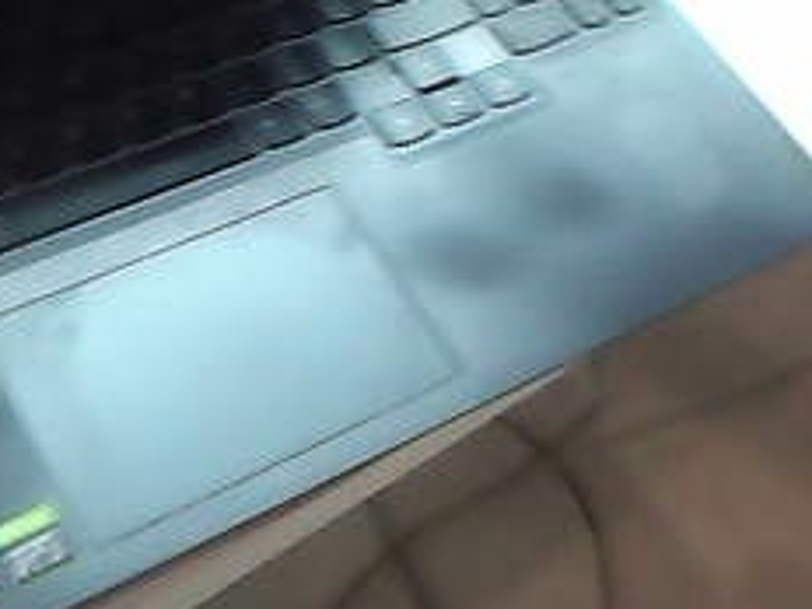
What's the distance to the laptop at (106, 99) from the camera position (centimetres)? It's roughly 50 centimetres from the lens.
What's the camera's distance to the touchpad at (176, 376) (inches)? About 18 inches.
